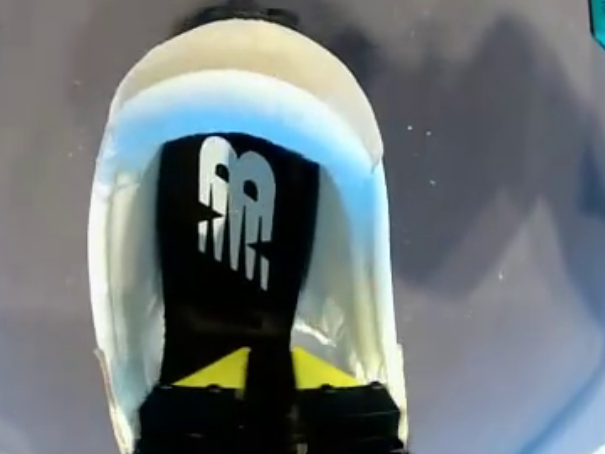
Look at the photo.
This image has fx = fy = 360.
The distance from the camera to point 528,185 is 197 millimeters.
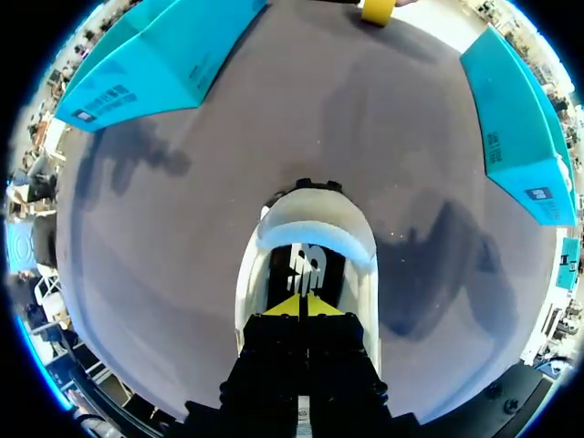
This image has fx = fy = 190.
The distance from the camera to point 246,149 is 182 millimeters.
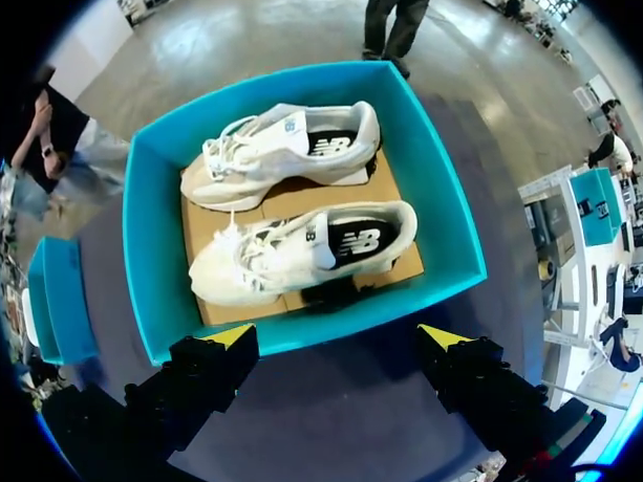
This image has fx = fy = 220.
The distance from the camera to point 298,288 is 217 millimeters.
